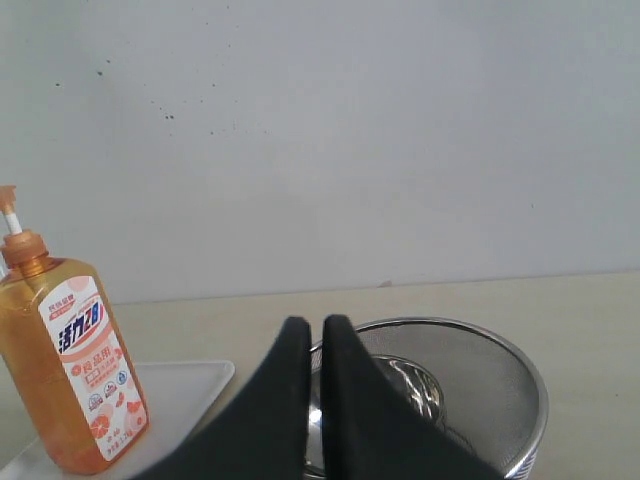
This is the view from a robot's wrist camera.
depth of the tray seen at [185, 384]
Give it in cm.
approximately 59.0cm
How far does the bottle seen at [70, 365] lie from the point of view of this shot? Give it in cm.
approximately 41.2cm
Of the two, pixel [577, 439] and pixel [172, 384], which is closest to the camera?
pixel [577, 439]
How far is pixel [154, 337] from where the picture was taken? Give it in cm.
approximately 76.4cm
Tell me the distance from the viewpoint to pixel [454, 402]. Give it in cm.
approximately 43.2cm
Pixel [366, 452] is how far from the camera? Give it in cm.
approximately 6.5cm
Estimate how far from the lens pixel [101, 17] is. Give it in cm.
approximately 73.3cm
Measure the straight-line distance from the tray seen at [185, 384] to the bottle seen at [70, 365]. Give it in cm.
approximately 20.0cm
